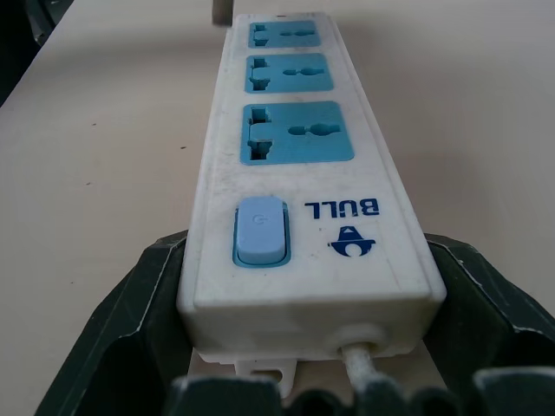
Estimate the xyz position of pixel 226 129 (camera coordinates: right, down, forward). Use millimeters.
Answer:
(-14, -23, 103)

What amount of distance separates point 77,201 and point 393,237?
0.13 m

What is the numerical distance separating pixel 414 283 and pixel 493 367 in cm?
1.9

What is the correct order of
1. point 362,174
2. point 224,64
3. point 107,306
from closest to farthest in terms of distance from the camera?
point 107,306 < point 362,174 < point 224,64

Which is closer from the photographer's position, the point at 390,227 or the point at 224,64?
the point at 390,227

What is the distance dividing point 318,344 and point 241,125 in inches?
2.57

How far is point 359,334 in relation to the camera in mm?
71

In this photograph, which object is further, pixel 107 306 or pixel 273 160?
pixel 273 160

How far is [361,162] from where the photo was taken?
3.50 inches

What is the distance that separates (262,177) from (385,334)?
0.150 feet

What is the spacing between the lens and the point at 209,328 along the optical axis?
69 mm

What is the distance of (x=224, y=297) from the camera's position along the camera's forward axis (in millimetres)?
65

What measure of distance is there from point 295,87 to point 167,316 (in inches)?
3.43

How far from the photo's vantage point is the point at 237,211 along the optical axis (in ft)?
0.25

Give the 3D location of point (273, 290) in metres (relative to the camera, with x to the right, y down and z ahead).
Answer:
(0.000, 0.016, 0.066)

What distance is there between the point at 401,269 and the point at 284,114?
6.1 centimetres

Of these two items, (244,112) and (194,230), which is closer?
(194,230)

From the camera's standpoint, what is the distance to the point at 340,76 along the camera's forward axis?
0.406ft

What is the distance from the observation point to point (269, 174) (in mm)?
87

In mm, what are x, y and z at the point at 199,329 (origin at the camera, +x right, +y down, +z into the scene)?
(-15, 25, 69)

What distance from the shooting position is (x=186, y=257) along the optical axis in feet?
0.24

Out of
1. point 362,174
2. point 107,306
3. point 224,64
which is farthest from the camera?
point 224,64

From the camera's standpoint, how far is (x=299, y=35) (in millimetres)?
156
